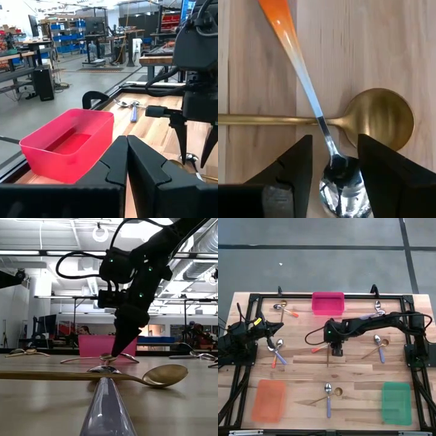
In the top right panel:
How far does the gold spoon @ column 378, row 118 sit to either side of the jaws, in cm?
right 2.5 cm
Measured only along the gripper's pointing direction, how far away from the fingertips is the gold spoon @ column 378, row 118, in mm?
about 12 mm
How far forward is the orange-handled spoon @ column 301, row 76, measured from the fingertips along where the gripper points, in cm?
about 2.8 cm
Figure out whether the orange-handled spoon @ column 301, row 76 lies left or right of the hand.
left
